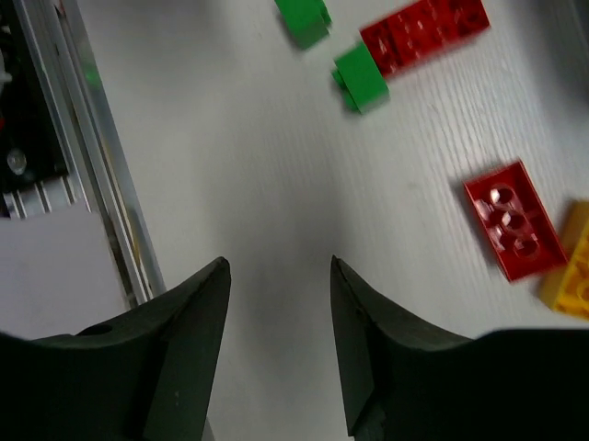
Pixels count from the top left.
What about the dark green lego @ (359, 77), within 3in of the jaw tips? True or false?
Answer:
false
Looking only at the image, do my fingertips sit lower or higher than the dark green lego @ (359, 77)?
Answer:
lower
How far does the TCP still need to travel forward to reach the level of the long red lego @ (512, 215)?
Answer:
5.0cm
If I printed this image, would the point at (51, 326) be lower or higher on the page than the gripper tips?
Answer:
lower
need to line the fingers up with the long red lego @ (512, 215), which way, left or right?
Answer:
right
